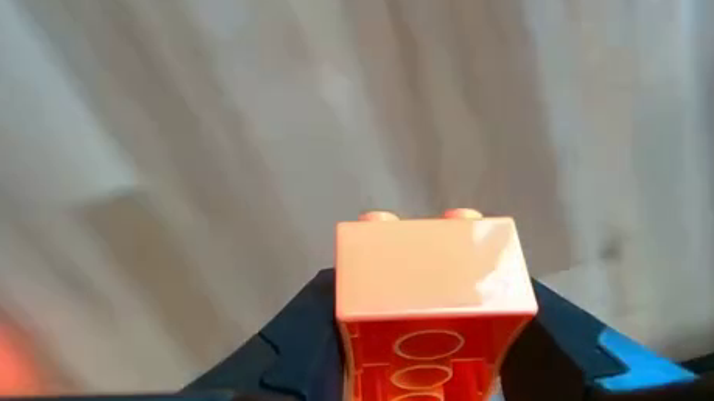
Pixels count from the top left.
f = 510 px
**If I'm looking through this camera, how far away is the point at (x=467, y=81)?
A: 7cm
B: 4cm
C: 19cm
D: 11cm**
C

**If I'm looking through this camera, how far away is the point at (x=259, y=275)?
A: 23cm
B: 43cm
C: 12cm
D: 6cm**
A

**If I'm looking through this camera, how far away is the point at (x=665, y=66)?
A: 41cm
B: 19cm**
B

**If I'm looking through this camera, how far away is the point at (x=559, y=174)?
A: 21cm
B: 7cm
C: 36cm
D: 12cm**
A

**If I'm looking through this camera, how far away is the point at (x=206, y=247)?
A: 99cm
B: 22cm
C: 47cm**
B

